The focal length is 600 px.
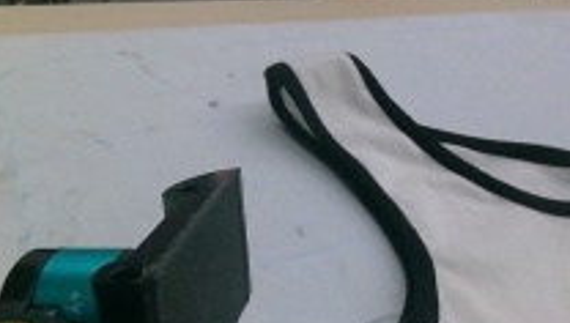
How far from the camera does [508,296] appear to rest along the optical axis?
8.21 inches

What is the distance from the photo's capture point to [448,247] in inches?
9.04

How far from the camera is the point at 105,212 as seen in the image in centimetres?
23.4

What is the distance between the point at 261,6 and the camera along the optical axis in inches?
16.75

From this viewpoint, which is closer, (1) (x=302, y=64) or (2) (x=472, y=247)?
(2) (x=472, y=247)

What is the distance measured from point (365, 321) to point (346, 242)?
0.040 metres

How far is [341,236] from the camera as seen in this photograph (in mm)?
231

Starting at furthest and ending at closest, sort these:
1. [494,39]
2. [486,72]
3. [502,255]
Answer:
1. [494,39]
2. [486,72]
3. [502,255]

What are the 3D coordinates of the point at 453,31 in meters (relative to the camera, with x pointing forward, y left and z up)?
(0.429, -0.124, 0.095)

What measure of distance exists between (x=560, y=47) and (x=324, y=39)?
7.25 inches

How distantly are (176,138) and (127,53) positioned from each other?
0.292 feet

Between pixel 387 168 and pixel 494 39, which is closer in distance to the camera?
pixel 387 168

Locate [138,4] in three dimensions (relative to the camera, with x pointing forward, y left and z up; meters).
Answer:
(0.403, 0.089, 0.098)

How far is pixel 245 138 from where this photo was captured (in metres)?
0.283

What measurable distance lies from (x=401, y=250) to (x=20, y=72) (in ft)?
0.681

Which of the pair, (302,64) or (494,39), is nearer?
(302,64)

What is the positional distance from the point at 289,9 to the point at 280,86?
146 millimetres

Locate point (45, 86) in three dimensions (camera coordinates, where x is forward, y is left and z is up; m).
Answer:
(0.307, 0.111, 0.035)

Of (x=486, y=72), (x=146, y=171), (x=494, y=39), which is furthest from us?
(x=494, y=39)

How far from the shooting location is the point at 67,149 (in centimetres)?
26.5

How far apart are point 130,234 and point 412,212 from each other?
111mm

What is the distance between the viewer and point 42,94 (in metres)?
0.301

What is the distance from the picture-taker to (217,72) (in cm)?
33.6
